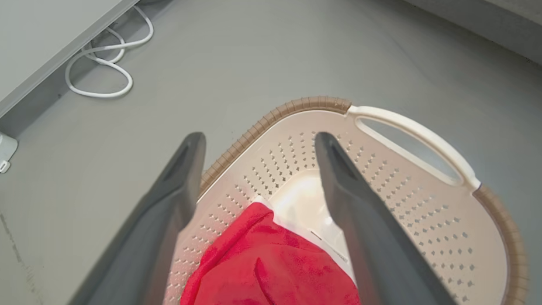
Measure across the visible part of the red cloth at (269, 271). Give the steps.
Physical size ~ 15.8 cm
Endpoints: (195, 271), (343, 271)
Size in pixels = 343 - 195 = 148 px
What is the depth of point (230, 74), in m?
0.49
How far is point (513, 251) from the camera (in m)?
0.19
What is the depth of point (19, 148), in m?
0.49
